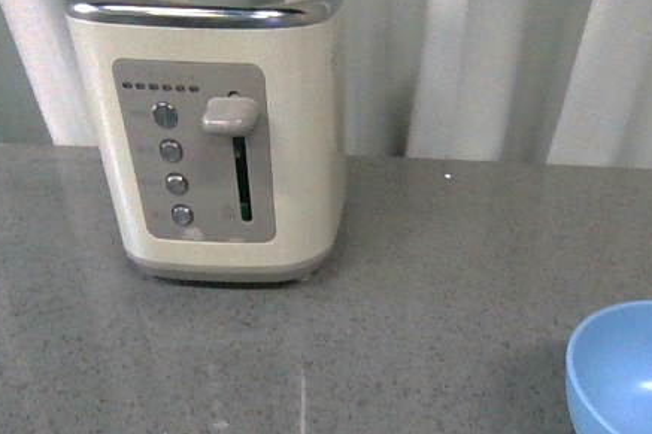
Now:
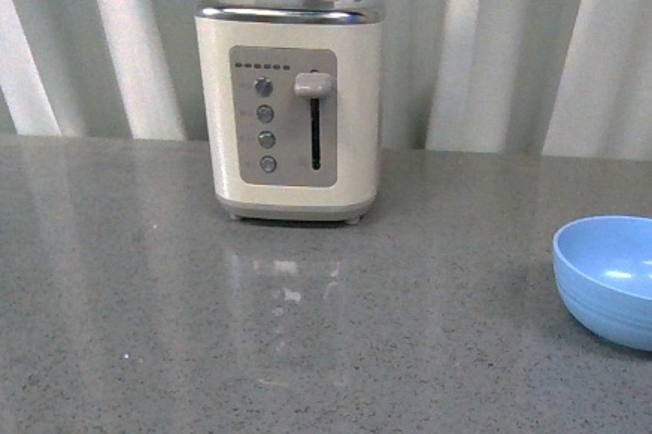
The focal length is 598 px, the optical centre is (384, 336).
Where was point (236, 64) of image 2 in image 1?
[124, 85]
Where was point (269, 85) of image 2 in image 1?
[172, 113]
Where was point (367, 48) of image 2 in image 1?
[309, 58]
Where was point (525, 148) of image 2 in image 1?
[527, 154]
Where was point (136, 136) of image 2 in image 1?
[55, 141]
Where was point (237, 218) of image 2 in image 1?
[152, 277]
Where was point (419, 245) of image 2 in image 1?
[388, 315]
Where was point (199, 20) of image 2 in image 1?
[71, 20]
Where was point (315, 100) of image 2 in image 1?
[237, 136]
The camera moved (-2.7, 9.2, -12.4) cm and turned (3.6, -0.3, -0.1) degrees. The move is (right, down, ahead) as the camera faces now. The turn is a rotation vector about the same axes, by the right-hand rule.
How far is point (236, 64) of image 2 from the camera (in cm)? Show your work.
Match in image 1: (124, 85)
Lens distortion: small
With the camera's turn undone = (124, 85) rotated by (-3.6, 0.3, 0.1) degrees = (134, 128)
Parallax in x = 134 - 236 = -102 px
Pixels from centre = 134 - 384 = -250 px
Depth = (focal length × move right - pixels from centre × move ahead) / parallax = (598 × (-2.7) - (-250) × (-12.4)) / (-102) = (-1614.6 - 3100) / (-102) = -4714.6 / (-102) = 46.2 cm
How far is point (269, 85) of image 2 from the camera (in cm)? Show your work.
Match in image 1: (172, 113)
Lens distortion: small
With the camera's turn undone = (172, 113) rotated by (-3.6, 0.3, 0.1) degrees = (180, 155)
Parallax in x = 180 - 269 = -89 px
Pixels from centre = 180 - 384 = -204 px
Depth = (focal length × move right - pixels from centre × move ahead) / parallax = (598 × (-2.7) - (-204) × (-12.4)) / (-89) = (-1614.6 - 2529.6) / (-89) = -4144.2 / (-89) = 46.6 cm
